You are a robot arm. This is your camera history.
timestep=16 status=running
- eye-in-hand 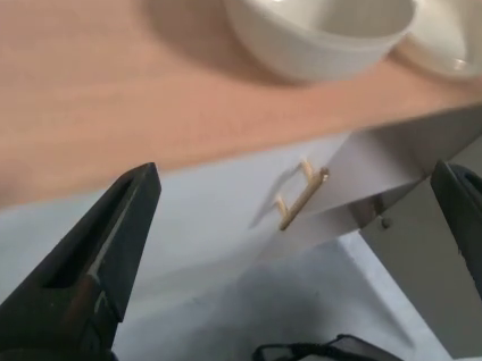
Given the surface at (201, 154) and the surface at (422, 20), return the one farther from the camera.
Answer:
surface at (422, 20)
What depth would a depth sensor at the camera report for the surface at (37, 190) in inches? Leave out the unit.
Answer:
7.7
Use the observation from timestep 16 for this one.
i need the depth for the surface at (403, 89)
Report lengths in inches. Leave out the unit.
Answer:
12.3
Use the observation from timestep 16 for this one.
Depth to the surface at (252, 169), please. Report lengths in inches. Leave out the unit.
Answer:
14.1
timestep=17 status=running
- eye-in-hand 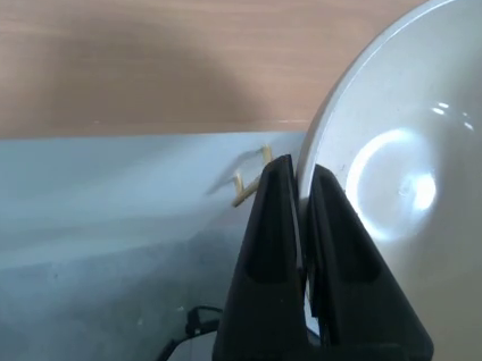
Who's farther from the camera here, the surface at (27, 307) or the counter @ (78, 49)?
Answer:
surface at (27, 307)
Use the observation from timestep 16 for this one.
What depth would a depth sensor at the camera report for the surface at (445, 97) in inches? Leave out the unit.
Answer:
12.7
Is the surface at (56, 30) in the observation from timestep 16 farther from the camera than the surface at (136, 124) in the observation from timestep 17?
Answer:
Yes.
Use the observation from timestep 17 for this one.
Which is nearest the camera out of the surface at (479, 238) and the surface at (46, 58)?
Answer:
surface at (479, 238)
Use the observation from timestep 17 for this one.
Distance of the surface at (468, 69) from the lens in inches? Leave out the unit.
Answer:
5.5
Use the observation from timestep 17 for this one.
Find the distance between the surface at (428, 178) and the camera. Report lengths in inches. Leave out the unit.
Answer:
6.6
